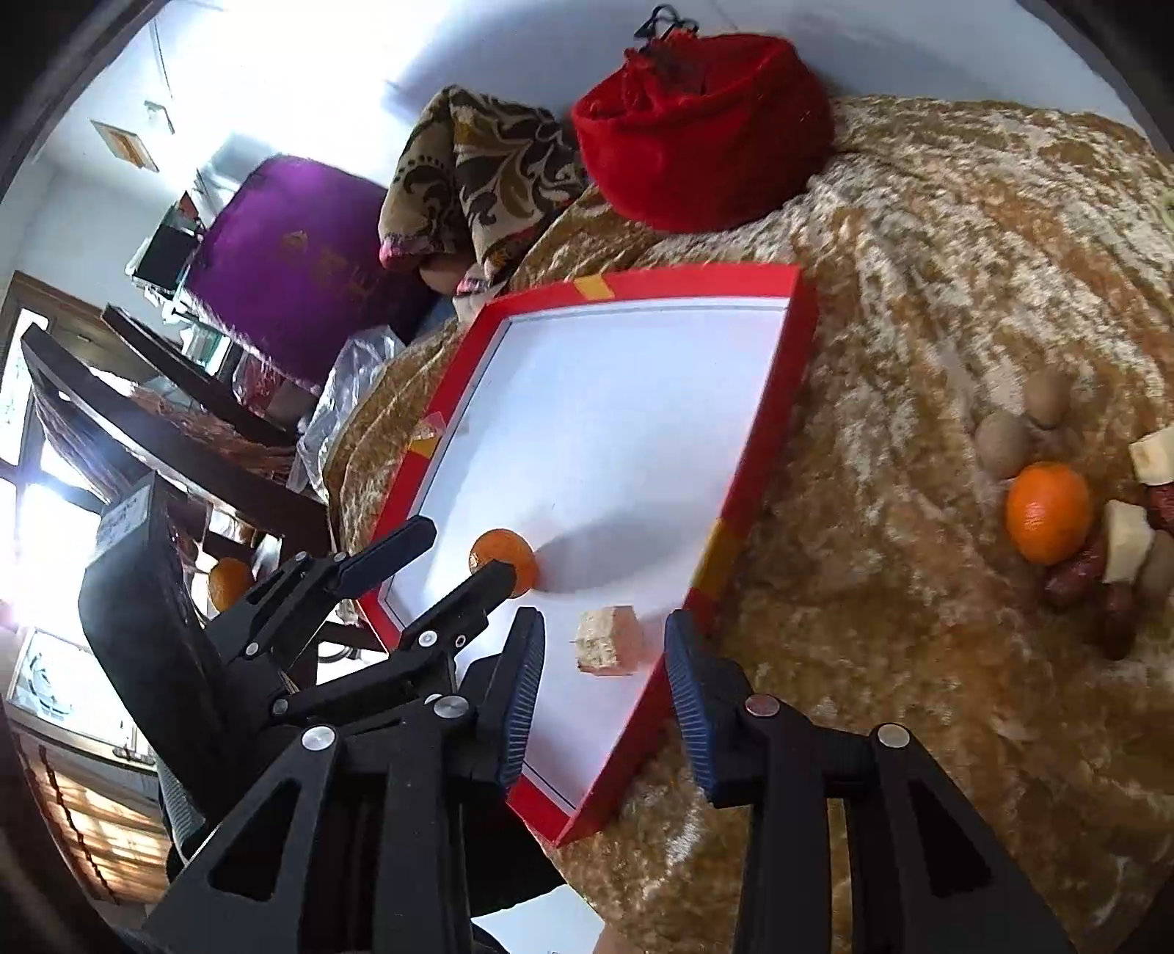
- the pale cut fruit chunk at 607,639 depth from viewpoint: 16 centimeters
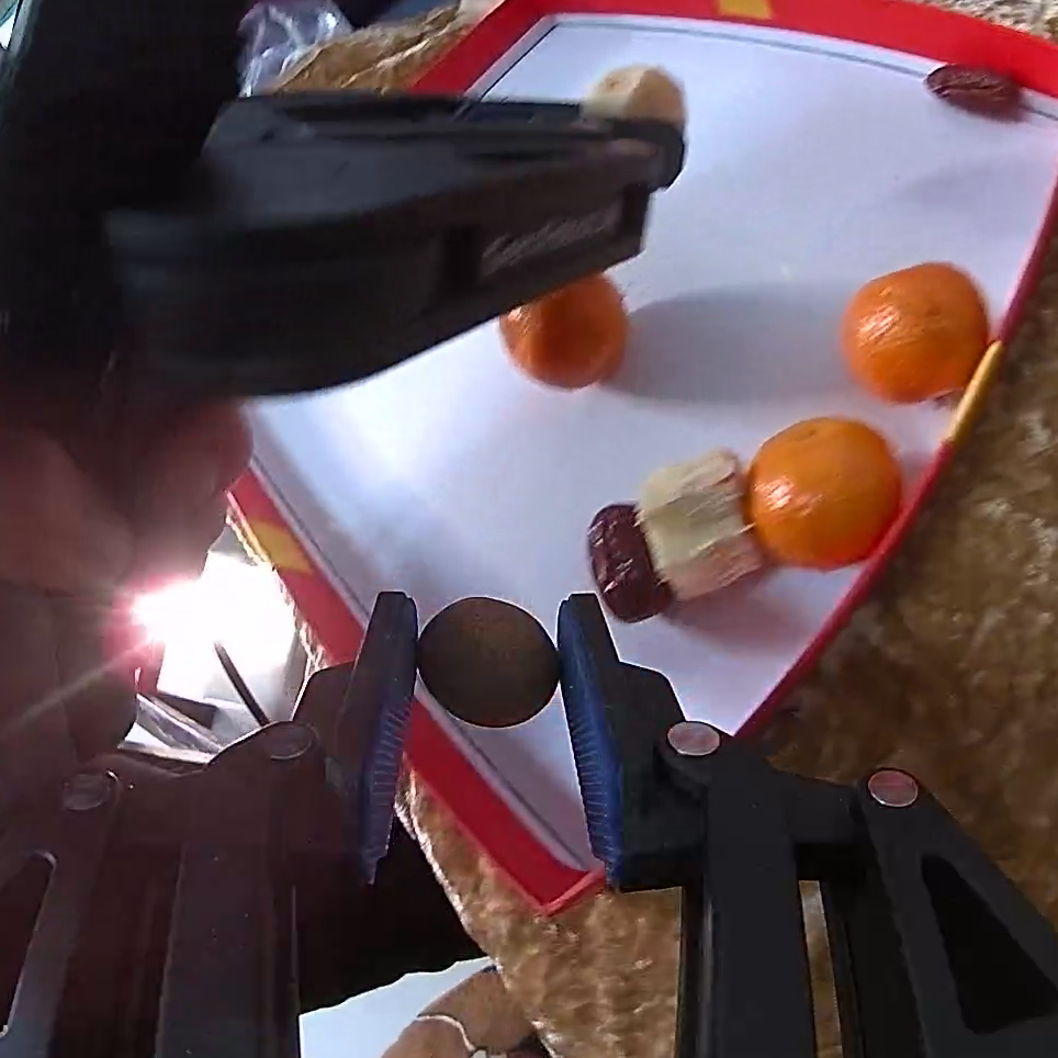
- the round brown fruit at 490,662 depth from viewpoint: 11 centimeters
